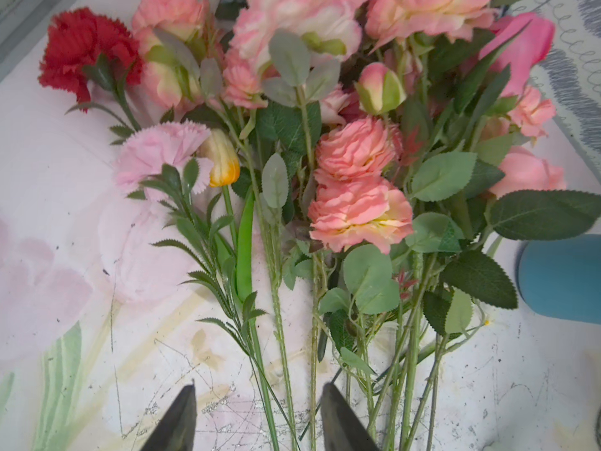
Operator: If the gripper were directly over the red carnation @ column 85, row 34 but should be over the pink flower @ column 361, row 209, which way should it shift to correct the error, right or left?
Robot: right
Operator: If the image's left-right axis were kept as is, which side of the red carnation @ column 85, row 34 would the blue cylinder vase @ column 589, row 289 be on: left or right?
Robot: right
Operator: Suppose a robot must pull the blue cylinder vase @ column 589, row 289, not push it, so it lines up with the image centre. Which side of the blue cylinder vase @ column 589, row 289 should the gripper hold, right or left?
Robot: left
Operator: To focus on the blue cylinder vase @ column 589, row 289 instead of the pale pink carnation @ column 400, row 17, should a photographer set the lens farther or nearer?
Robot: farther
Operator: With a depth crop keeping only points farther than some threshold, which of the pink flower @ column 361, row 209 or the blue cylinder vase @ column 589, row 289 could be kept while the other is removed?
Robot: the blue cylinder vase
